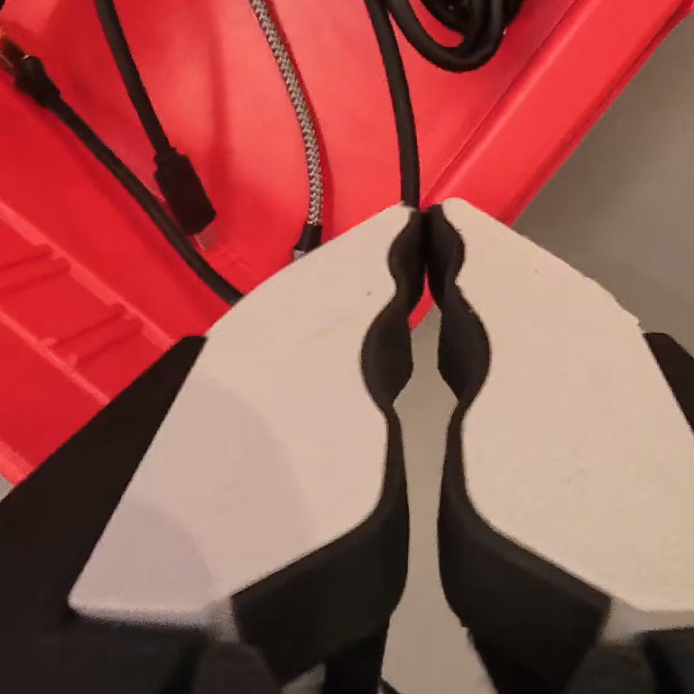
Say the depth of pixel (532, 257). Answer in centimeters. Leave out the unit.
10.6
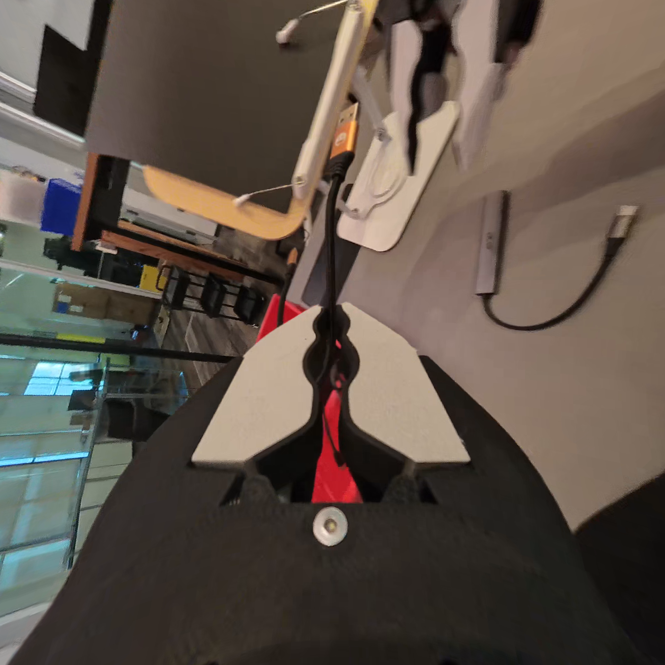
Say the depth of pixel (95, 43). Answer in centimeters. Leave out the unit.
106.4
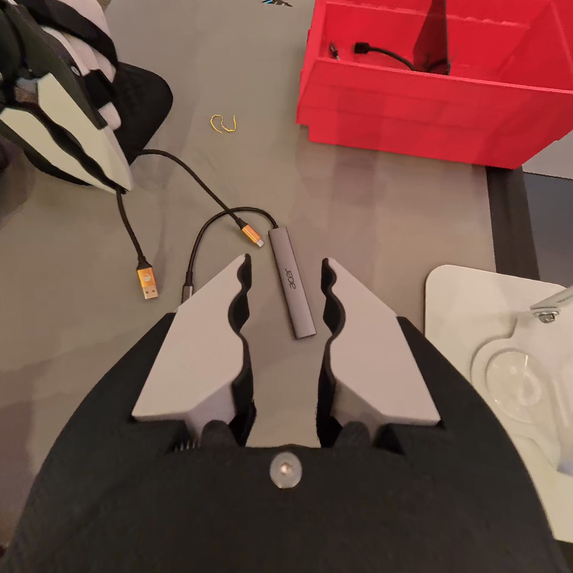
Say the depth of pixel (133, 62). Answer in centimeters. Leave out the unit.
37.7
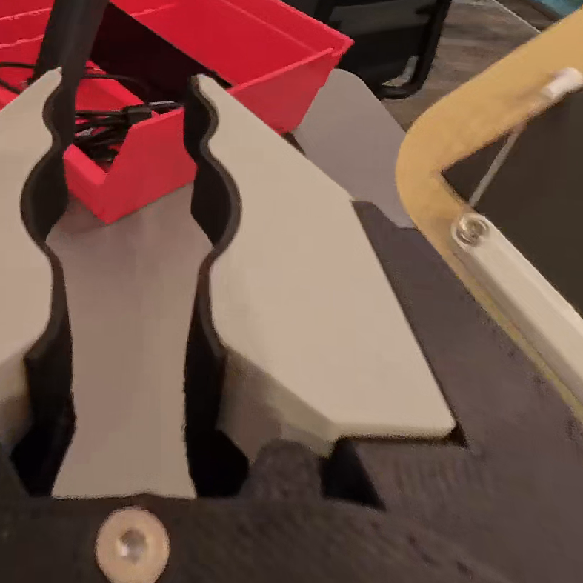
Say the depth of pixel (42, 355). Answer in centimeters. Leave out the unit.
6.9
